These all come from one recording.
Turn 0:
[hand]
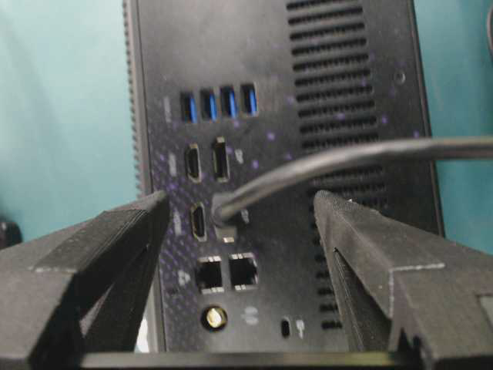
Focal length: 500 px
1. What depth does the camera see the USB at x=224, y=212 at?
14.5 cm
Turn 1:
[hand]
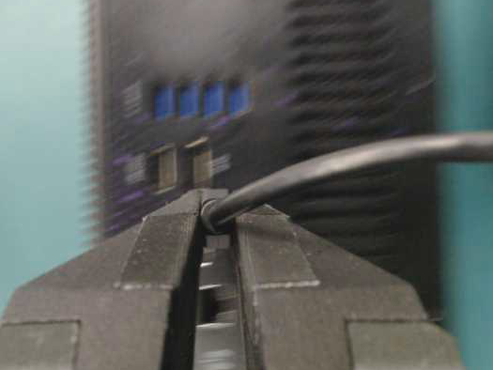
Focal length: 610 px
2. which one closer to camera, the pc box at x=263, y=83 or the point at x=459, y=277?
The pc box at x=263, y=83
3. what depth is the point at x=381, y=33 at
20.6 cm
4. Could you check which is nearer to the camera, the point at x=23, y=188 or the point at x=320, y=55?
The point at x=320, y=55
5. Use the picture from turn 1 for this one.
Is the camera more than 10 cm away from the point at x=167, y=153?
Yes
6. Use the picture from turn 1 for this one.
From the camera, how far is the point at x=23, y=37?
41.9 cm
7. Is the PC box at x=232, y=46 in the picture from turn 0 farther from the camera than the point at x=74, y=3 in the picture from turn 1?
No
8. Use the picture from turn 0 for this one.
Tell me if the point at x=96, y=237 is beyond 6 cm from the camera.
Yes
